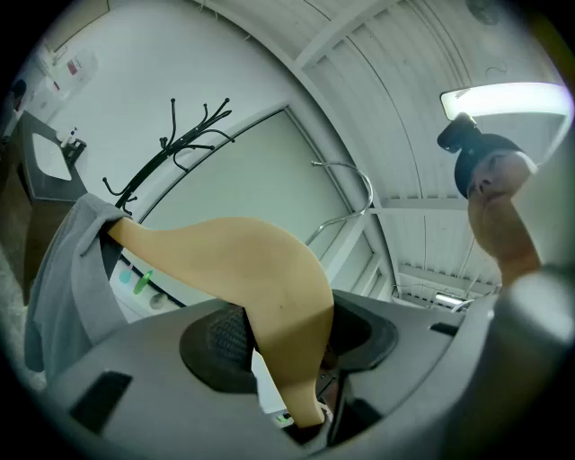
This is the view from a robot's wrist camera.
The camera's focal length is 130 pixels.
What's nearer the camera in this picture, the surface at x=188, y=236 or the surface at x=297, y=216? surface at x=188, y=236
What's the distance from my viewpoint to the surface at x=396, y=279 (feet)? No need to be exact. 8
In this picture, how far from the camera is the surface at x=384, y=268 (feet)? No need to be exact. 8
